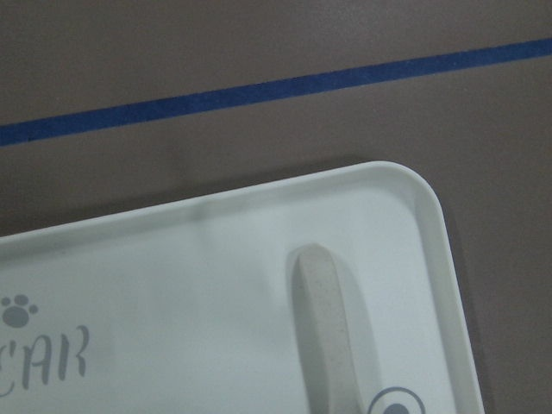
> Say how far the spot at (x=392, y=217) is from the spot at (x=291, y=157). Answer in millimeters. Answer in JSON.
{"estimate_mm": 63}
> how far away is the spot at (x=398, y=342) from the spot at (x=153, y=354)
Answer in millimeters. Answer in JSON.
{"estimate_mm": 125}
> If I'm looking through this camera, how far away is the spot at (x=291, y=157), in millimeters? Answer in JSON.
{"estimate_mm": 210}
> how far is it the spot at (x=329, y=234) to the spot at (x=435, y=306)
Answer in millimeters. Answer in JSON.
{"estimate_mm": 69}
> Let me know the depth of the spot at (x=435, y=306). Answer in millimeters. Answer in JSON.
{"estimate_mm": 215}
